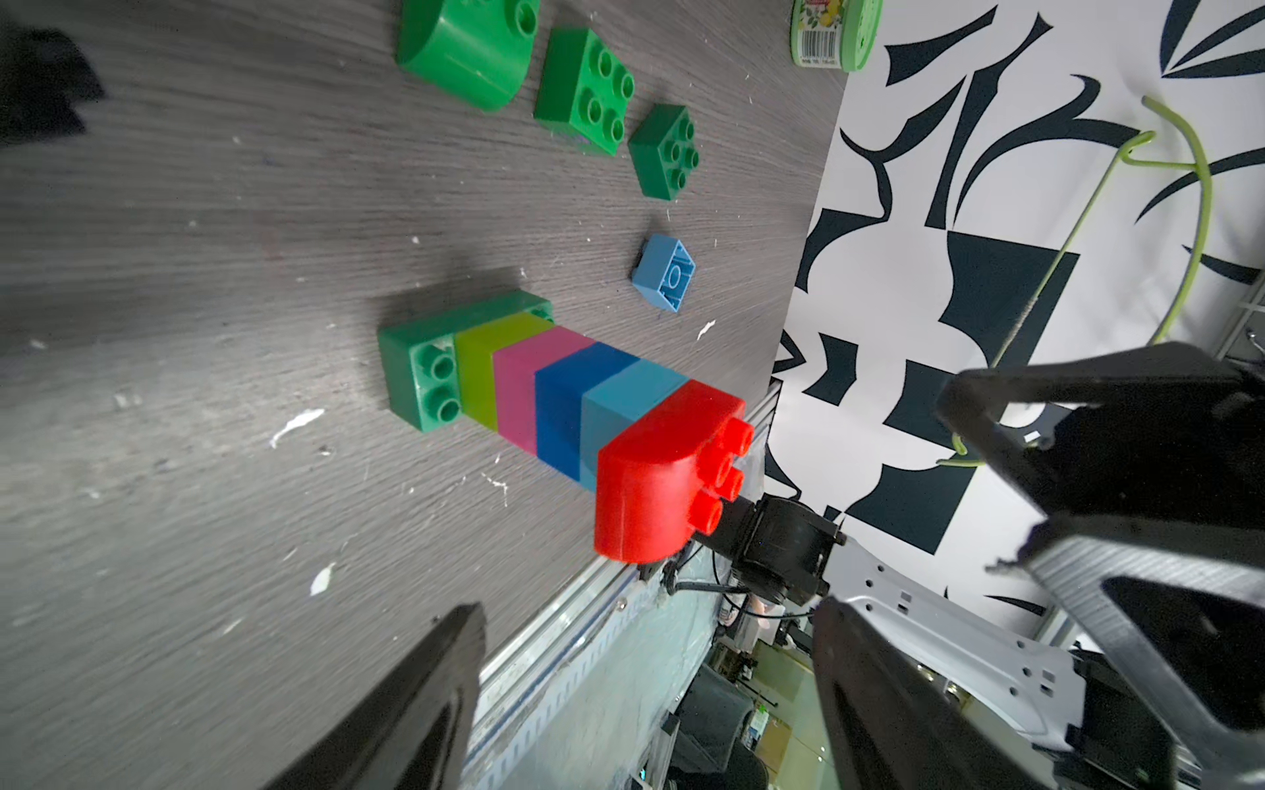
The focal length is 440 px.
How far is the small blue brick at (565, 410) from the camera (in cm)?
13.9
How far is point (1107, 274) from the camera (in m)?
0.51
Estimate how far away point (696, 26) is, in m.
0.24
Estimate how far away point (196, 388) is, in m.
0.11
